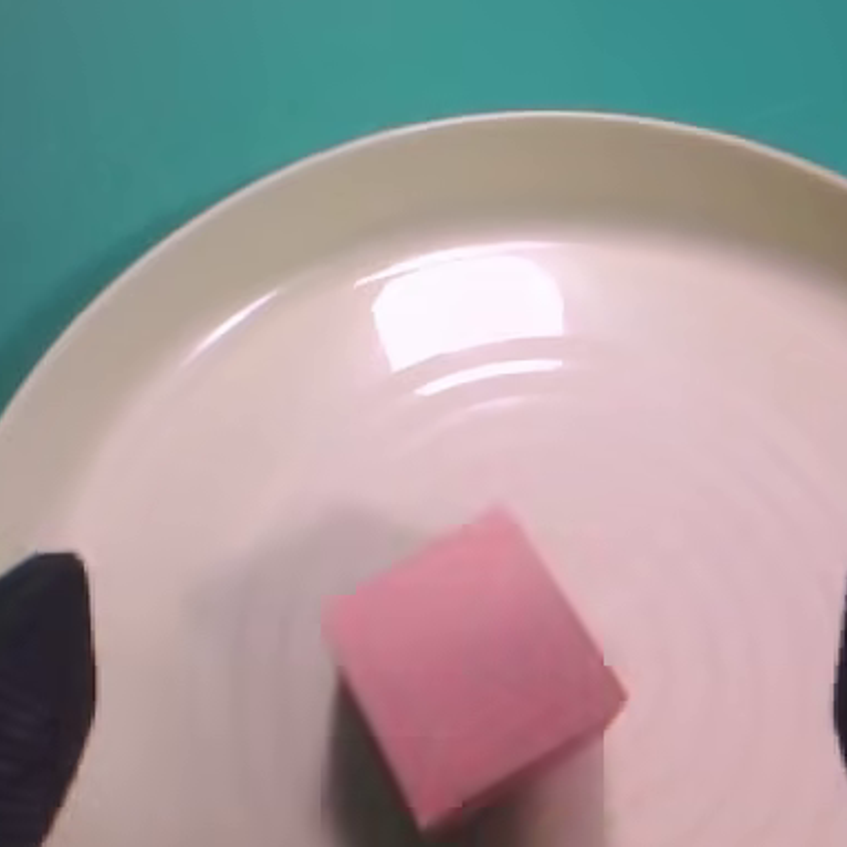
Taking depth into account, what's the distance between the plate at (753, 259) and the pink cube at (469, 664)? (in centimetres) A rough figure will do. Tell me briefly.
Best guess: 10 centimeters.
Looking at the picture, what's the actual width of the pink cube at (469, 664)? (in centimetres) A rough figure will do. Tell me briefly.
3 centimeters
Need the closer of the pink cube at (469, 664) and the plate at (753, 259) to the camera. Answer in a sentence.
It's the pink cube.
